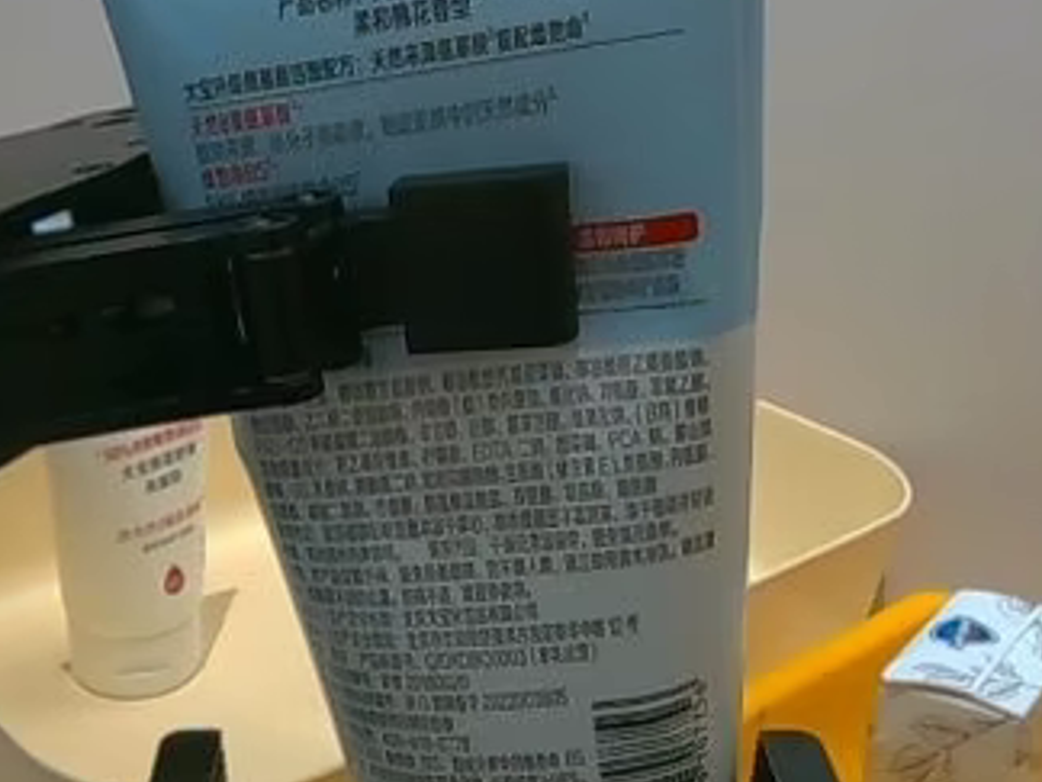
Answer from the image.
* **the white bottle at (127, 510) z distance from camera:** 41.5 centimetres.
